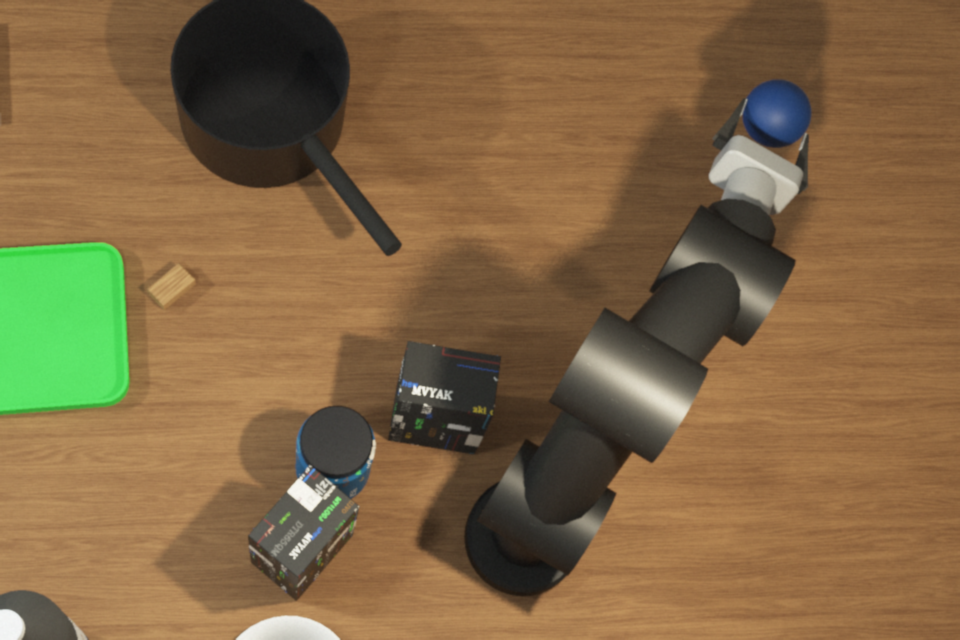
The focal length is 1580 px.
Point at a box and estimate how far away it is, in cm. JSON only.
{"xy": [303, 532], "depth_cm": 156.2}
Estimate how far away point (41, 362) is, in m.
1.747
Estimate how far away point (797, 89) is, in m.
1.657
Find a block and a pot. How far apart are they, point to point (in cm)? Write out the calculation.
Block: pixel (171, 286), depth ≈ 177.5 cm
Pot: pixel (268, 98), depth ≈ 187.8 cm
Difference in the image plane ≈ 24.6 cm
Depth difference = 187.8 − 177.5 = 10.3 cm
Total distance = √(difference in the image plane² + depth difference²) = √(24.6² + 10.3²) = 26.7 cm
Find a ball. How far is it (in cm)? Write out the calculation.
Location: (777, 113)
Opposite edges: (752, 138), (801, 89)
Span in pixels = √((801 − 752)² + (138 − 89)²) = 69 px
Actual span ≈ 7.1 cm
Depth = focal length × actual span ÷ span in pixels = 1580 × 7.1 ÷ 69 = 162.6 cm
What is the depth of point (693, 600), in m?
1.753
